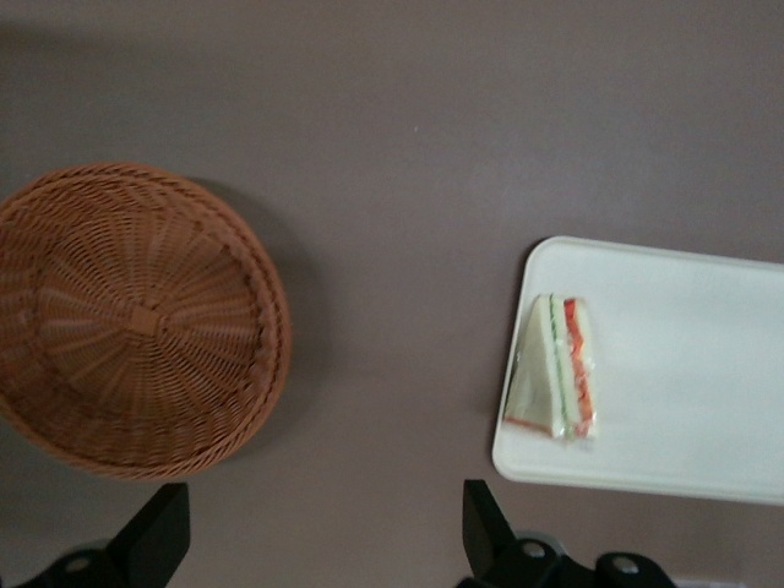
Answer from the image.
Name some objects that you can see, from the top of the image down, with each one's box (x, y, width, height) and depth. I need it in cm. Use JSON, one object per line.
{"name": "brown wicker basket", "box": [0, 163, 290, 316], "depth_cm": 46.5}
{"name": "white tray", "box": [492, 236, 292, 269], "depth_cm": 50.7}
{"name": "wrapped sandwich", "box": [503, 294, 92, 145], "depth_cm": 42.5}

